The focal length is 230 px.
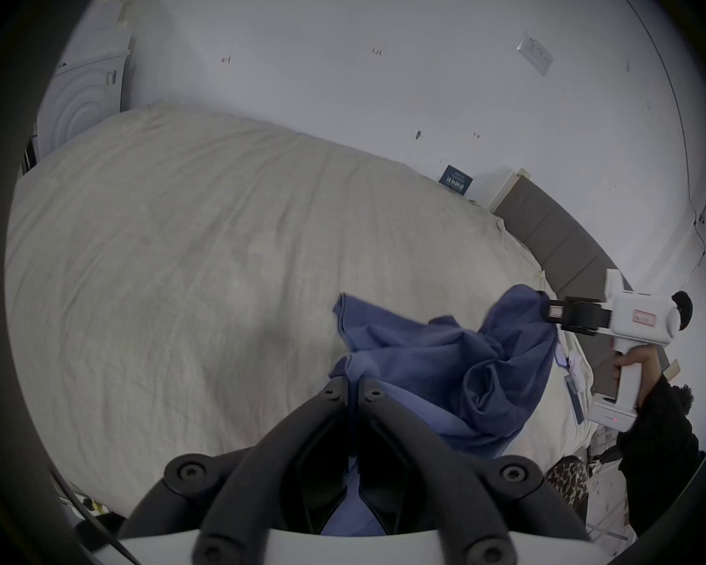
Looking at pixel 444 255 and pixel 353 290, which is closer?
pixel 353 290

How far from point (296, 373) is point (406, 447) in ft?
0.64

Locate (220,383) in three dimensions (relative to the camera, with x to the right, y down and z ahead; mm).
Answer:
(-131, 100, 189)

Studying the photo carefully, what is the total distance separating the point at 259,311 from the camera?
0.846 ft

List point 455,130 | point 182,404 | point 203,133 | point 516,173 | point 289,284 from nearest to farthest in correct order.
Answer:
1. point 182,404
2. point 289,284
3. point 203,133
4. point 455,130
5. point 516,173

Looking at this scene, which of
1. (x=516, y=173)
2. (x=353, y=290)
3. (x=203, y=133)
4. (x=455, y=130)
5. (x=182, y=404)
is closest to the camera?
(x=182, y=404)

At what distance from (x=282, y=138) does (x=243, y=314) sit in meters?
0.70

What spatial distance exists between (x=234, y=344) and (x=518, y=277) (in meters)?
0.80

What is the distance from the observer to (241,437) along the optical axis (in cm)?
16.6

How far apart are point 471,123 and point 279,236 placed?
1.10m

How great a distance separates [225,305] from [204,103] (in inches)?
45.22

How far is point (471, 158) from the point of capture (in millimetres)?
978

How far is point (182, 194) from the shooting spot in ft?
1.04

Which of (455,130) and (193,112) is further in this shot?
(455,130)

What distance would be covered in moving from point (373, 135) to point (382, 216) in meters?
0.65

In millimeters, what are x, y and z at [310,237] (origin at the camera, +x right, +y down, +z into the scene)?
(-72, -76, 377)

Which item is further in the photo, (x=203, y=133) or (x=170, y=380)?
(x=203, y=133)

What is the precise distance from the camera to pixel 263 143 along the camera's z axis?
582 mm

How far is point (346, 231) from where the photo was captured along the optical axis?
0.43 metres

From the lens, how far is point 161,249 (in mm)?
243

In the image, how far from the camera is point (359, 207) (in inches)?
20.08

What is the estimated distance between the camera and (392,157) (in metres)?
1.00

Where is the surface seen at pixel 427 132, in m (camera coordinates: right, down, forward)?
(0.355, -0.713, 0.901)
